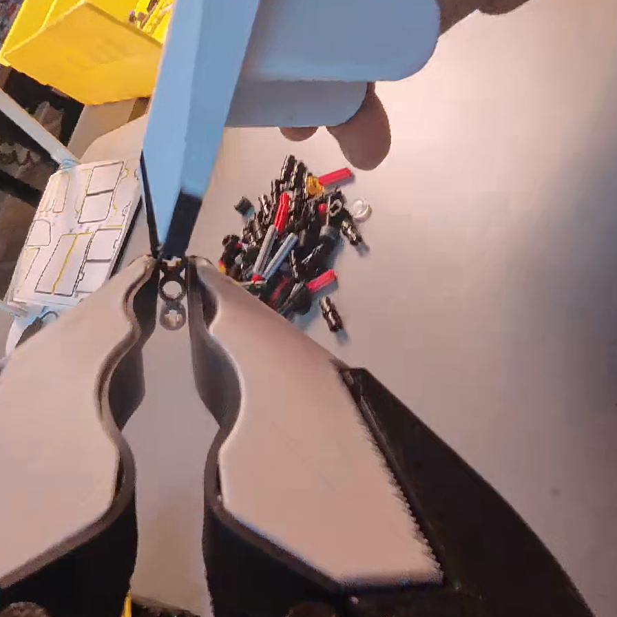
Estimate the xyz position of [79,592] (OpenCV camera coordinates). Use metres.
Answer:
(-0.029, 0.035, 0.063)

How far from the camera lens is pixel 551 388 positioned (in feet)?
0.565

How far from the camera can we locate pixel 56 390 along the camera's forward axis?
84 millimetres

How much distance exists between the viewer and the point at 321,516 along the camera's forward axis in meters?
0.073

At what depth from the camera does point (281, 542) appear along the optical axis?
0.068 metres

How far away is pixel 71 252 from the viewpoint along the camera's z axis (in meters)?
0.412

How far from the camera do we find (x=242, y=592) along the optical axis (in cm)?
7.3

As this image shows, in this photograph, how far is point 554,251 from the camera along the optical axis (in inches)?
7.42

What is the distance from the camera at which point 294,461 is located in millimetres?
80

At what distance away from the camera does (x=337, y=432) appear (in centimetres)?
8.7
